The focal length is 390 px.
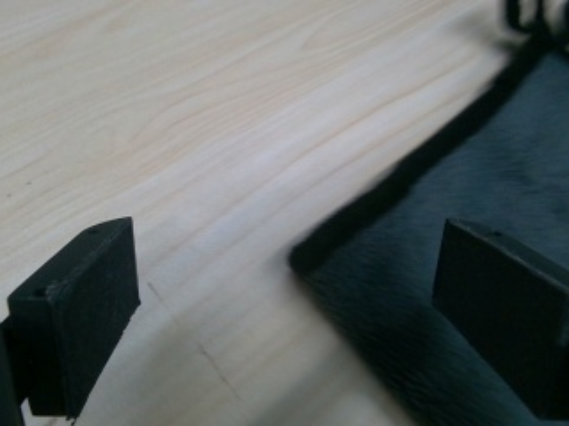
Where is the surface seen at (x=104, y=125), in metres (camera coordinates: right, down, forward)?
(-0.075, -0.037, 0.154)

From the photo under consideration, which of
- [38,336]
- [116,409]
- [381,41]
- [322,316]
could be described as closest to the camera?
[38,336]

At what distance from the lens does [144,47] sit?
0.597 ft

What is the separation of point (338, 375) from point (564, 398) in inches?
2.33

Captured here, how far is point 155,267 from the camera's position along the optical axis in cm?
12.6

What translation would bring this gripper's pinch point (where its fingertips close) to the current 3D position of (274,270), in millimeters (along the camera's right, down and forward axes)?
(-4, 12, 16)

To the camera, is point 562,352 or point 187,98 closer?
point 562,352

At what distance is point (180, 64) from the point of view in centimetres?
17.8

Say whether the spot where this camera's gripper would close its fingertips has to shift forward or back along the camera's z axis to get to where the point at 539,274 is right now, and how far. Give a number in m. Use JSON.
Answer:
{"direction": "back", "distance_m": 0.043}

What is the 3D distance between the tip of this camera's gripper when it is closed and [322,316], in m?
0.030

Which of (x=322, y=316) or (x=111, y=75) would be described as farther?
(x=111, y=75)

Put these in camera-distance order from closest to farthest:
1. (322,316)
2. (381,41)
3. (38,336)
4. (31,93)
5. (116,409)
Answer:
(38,336) → (116,409) → (322,316) → (31,93) → (381,41)

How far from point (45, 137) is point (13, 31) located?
0.077m

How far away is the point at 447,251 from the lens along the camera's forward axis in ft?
0.315

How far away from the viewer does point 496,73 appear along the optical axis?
19.9cm

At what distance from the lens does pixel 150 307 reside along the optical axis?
0.388 ft

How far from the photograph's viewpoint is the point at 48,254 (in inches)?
4.85

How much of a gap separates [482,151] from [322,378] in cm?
11.0

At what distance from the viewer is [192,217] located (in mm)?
137

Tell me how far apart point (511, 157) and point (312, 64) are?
0.095m

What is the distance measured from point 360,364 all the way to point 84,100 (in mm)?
151

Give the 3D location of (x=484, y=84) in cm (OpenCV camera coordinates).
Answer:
(9.6, -6.2, 19.4)

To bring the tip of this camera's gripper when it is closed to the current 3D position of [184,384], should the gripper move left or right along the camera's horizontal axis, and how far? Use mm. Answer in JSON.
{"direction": "left", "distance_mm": 29}

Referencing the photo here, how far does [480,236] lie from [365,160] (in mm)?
80

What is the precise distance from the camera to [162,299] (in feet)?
0.395

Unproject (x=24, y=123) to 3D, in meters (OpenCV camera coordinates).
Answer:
(-0.108, -0.037, 0.150)

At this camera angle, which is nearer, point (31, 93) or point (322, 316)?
point (322, 316)
